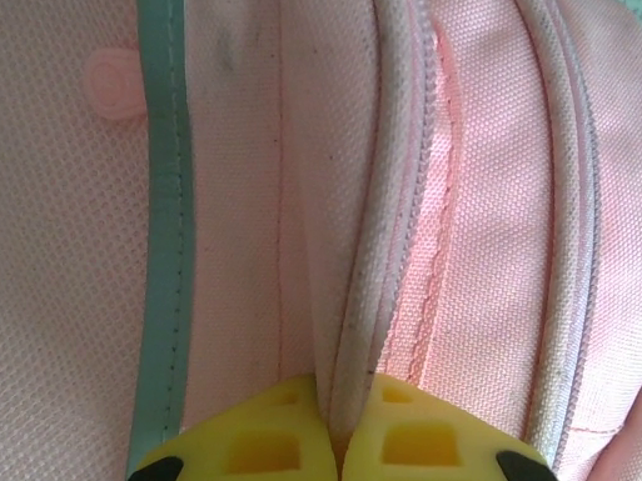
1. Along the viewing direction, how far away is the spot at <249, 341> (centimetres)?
9.9 cm
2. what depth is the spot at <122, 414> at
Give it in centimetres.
10.2 cm
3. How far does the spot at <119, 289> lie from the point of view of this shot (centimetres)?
9.9 cm
